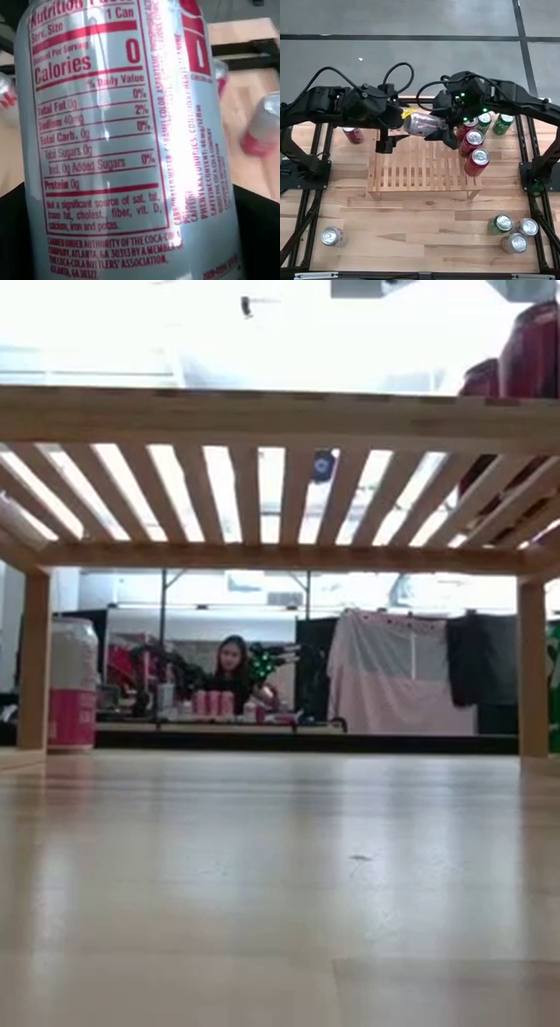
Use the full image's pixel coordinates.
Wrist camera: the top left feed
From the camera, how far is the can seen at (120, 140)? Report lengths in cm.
It's roughly 6.4 cm from the lens.

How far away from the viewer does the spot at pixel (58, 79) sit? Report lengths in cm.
It's about 6.7 cm away.

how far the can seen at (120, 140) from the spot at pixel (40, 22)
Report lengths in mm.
Estimated: 42 mm.

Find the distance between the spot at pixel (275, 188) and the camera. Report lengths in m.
Roughly 0.477 m from the viewpoint.

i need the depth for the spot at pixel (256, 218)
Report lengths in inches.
Maybe 3.0 in.

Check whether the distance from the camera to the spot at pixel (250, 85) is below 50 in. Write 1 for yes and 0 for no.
1

